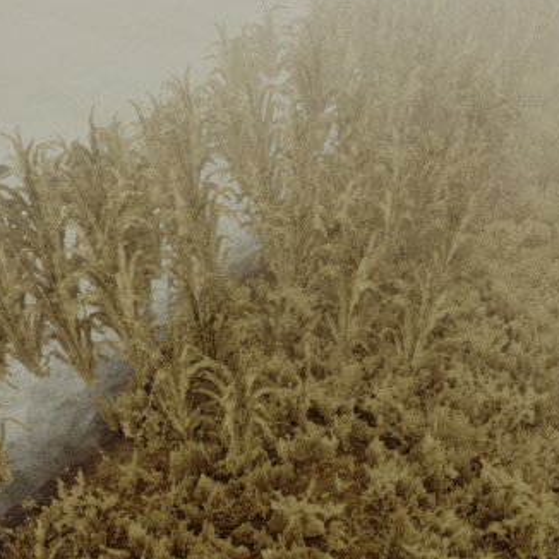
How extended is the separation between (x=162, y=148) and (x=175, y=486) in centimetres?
479

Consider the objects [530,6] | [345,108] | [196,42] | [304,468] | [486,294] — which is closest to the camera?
[304,468]

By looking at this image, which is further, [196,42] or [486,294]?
[196,42]

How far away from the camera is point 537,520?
13.9 feet

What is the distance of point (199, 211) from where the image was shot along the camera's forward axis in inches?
239

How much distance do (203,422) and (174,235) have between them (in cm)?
229

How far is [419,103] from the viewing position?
8.74 m

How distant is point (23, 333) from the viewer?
563cm

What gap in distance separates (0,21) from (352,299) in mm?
17325

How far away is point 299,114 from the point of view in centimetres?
817

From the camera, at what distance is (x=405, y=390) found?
500 centimetres

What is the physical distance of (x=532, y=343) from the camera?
5.79m

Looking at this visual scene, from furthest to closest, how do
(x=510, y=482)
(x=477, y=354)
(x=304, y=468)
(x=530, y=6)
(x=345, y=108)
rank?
(x=530, y=6) → (x=345, y=108) → (x=477, y=354) → (x=304, y=468) → (x=510, y=482)

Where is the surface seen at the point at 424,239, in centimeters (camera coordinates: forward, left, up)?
(673, -176, 49)

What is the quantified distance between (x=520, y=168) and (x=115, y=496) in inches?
279

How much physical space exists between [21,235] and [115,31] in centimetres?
1198

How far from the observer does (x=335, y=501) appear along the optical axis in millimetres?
4735

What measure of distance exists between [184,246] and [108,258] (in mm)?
1806

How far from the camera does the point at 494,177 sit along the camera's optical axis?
8295mm

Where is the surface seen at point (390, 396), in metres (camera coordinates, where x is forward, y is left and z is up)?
(4.95, -0.99, -1.06)

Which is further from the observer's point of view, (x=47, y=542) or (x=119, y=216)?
(x=119, y=216)

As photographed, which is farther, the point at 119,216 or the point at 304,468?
the point at 119,216

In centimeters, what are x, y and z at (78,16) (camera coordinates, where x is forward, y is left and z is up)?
(1771, 651, 849)
